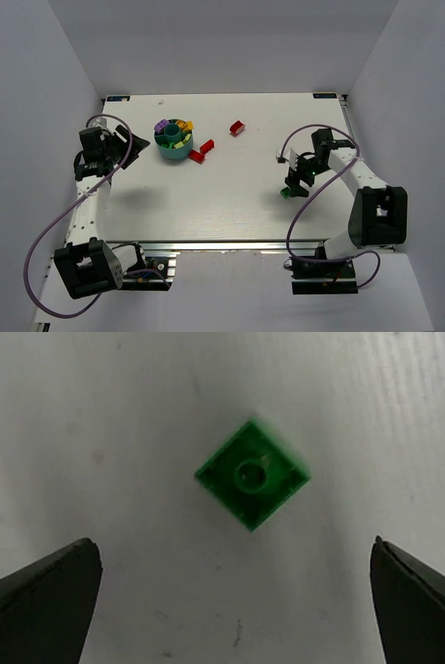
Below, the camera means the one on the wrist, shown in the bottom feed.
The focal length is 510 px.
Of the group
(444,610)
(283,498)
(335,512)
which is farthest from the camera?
(335,512)

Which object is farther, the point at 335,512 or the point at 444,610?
the point at 335,512

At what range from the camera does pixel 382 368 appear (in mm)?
192

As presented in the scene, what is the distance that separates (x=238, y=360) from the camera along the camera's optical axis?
198mm

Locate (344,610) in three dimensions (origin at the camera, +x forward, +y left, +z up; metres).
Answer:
(0.225, -0.055, -0.051)

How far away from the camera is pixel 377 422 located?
19.9 cm

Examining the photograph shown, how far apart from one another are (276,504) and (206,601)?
67mm

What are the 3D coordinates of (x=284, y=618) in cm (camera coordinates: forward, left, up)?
(23.0, -2.9, -5.5)

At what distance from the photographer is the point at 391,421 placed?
19.8 cm

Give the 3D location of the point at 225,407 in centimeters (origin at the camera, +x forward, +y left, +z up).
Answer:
(20.5, -0.1, 3.7)

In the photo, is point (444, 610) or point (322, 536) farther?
point (322, 536)

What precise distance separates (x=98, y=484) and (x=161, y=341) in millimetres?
67

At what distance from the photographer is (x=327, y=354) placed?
193 millimetres

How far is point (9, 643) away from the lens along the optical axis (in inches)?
3.88

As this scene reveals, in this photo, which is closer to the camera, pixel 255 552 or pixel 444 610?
pixel 444 610

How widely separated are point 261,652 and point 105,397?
0.135 m

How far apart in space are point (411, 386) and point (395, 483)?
0.130 feet

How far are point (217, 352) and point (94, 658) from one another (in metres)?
0.157

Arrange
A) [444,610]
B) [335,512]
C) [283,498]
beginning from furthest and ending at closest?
[335,512] > [283,498] > [444,610]

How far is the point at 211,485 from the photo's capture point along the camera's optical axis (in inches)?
7.71

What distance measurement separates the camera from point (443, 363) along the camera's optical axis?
18.8 centimetres

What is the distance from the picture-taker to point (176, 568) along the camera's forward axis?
22.9 centimetres

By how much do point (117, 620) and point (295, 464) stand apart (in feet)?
0.385
